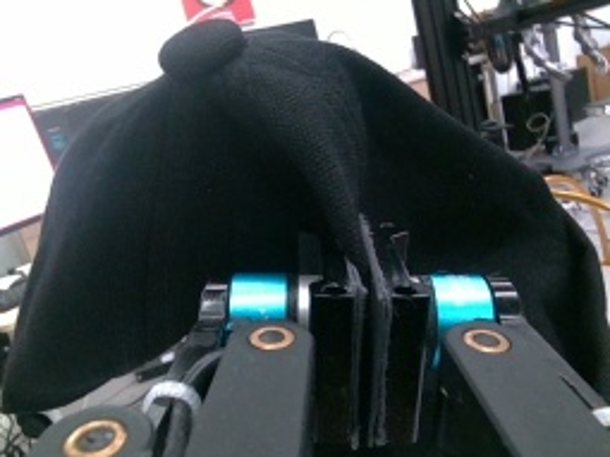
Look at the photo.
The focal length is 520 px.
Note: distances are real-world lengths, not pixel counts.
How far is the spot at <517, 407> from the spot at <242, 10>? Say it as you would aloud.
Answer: Eleven feet.
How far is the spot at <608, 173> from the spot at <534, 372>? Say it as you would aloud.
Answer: Twelve feet.
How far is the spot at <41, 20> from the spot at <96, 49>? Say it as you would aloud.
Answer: One foot.
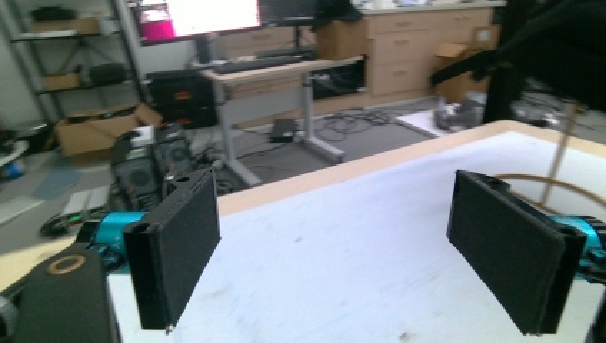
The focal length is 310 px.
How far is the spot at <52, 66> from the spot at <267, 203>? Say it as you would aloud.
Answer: Ten feet.
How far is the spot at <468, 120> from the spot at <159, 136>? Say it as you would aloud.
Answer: Seven feet.
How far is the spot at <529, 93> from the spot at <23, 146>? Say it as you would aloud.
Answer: Fifteen feet.
